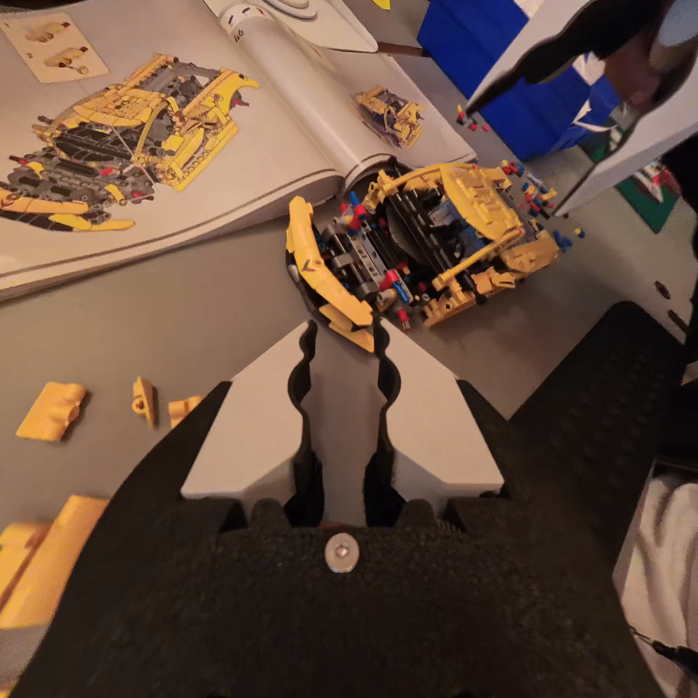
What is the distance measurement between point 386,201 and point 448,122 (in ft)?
0.960

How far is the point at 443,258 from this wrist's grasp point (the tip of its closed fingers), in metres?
0.103

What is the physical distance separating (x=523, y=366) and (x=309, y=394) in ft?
0.666

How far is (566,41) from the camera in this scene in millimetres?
161

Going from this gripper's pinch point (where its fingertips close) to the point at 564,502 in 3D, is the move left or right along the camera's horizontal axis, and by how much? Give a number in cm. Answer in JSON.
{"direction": "right", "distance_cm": 4.5}

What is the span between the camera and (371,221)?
21.8 cm

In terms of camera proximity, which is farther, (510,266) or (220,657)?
(510,266)

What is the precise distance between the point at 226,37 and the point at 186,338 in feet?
0.824

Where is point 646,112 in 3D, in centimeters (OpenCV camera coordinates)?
(14.8, -11.8, 14.6)

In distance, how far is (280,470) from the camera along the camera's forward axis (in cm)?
6.7

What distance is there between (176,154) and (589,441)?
364mm

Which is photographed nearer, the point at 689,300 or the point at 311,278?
the point at 311,278

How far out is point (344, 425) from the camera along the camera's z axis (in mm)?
180

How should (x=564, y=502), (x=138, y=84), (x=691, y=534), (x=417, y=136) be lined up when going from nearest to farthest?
(x=564, y=502), (x=138, y=84), (x=691, y=534), (x=417, y=136)

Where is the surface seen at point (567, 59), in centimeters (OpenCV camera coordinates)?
(13.4, -17.7, 17.9)

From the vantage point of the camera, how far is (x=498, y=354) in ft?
0.855

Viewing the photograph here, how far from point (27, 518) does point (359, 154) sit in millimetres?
292

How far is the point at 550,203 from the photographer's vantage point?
0.423m

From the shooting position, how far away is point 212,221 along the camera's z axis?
0.188 meters

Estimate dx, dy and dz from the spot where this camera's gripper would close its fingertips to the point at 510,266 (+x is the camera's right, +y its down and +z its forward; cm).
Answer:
(12.9, -5.2, 8.2)

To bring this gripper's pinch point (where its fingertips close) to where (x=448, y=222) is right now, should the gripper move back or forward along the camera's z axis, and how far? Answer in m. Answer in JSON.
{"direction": "forward", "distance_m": 0.094}

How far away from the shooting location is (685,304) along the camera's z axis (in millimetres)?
491

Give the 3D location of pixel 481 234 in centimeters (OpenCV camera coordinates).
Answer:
(9.2, -7.9, 20.3)

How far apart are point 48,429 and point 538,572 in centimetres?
17.4

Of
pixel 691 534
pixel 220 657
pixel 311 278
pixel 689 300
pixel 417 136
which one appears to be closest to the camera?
pixel 220 657

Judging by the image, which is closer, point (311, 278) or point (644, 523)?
point (311, 278)

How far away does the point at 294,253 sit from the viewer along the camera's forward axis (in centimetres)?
18.4
